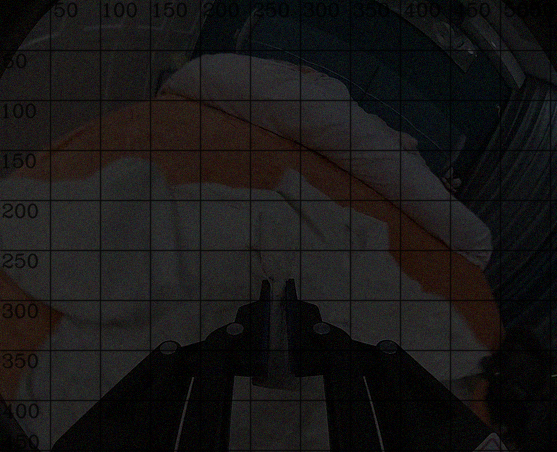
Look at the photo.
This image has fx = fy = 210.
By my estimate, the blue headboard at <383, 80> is 107.1 cm from the camera.
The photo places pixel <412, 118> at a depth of 116.2 cm.
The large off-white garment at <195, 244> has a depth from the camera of 22.3 cm.
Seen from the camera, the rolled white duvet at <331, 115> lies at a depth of 56.8 cm.
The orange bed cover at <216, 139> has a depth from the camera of 46.4 cm.
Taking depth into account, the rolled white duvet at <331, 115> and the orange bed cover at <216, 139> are 35.0 cm apart.
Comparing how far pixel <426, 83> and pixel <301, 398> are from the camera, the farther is pixel <426, 83>.
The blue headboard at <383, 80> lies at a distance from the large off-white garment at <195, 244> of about 157.6 cm.
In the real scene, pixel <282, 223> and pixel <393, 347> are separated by 23.7 cm, point to point.
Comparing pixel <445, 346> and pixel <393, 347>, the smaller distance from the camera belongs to pixel <393, 347>.
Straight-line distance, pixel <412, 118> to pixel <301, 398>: 168.5 cm.
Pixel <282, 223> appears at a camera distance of 29.0 cm.
